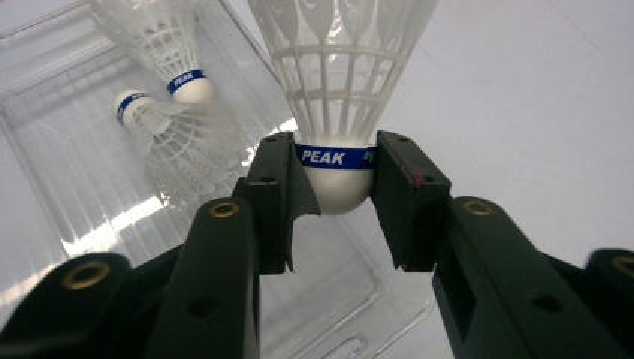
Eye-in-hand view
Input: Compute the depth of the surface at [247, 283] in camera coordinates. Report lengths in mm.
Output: approx. 56 mm
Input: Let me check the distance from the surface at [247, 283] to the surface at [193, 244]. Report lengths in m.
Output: approx. 0.016 m
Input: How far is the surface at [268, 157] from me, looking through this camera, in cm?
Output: approx. 9.5 cm
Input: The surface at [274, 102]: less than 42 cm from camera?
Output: yes
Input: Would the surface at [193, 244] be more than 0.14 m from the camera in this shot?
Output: no
